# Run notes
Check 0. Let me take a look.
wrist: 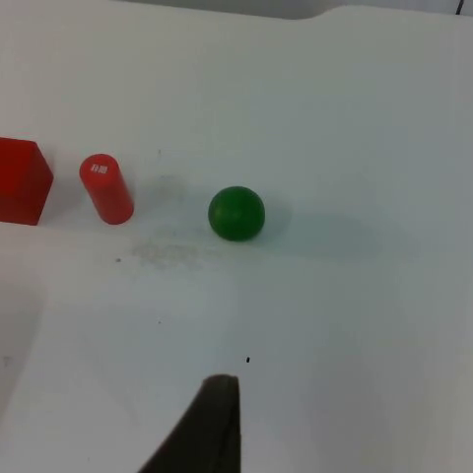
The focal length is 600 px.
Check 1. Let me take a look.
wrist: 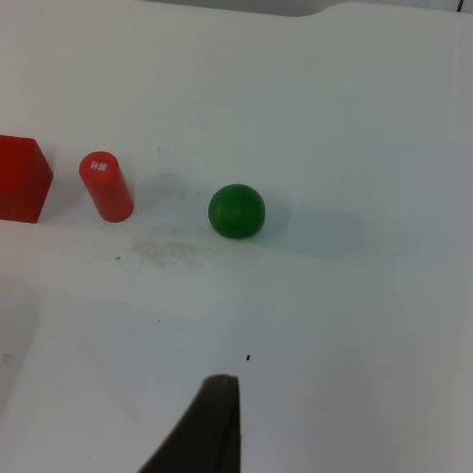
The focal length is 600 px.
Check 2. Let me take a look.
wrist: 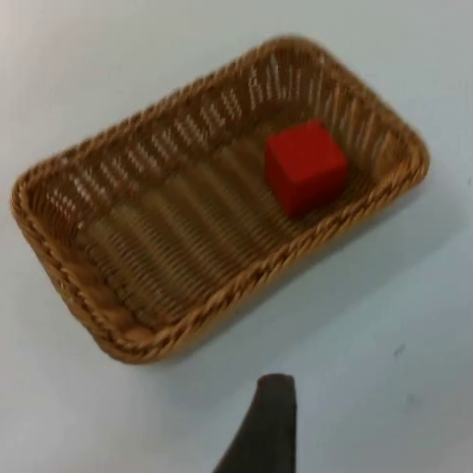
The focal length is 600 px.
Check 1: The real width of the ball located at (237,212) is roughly 1.7 inches.
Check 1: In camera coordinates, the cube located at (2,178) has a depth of 17.7 inches.
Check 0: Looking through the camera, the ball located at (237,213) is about 17.9 inches away.
